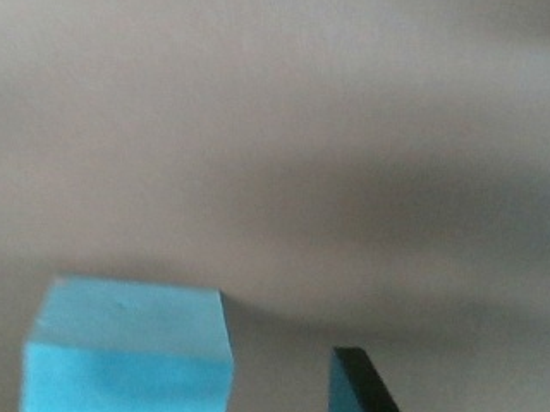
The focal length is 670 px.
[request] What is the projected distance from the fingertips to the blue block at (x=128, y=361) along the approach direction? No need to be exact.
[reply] 1 in
